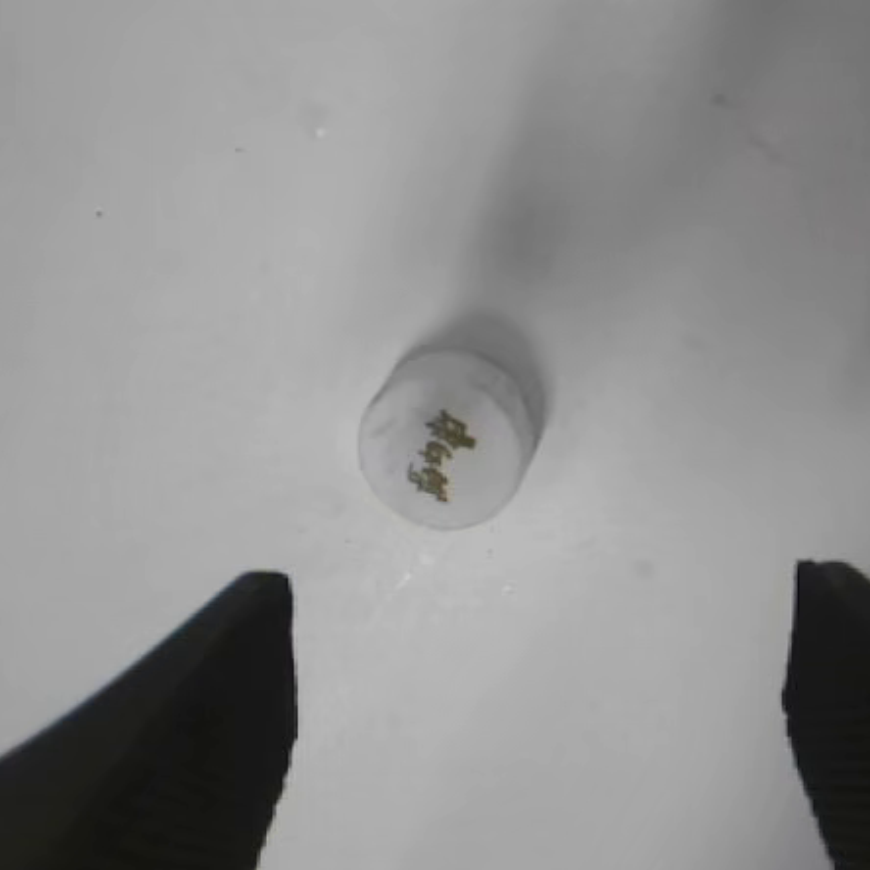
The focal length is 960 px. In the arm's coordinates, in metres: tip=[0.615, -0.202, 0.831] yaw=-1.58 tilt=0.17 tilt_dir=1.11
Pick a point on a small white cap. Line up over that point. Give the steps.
Small white cap: at (445, 441)
Going straight down, the gripper lands at: (585, 465)
Gap right in the image ≈ -0.022 m
Gap up in the image ≈ 0.008 m
Image right, in the arm's axes = (cos(yaw), sin(yaw)) = (cos(-1.58), sin(-1.58)) = (-0.009, -1.000)
Image up, in the arm's axes = (-sin(yaw), cos(yaw)) = (1.000, -0.009)
Move = gap right × image right + gap up × image up = -0.022 × (-0.009, -1.000) + 0.008 × (1.000, -0.009) = (0.008, 0.022) m
Target = tip + move = (0.615, -0.202) + (0.008, 0.022) = (0.623, -0.180) m
Distance to move = √(0.008² + 0.022²) = 0.023 m
Already lined up (within 0.02 m)? 0.023 ≥ 0.02, so no
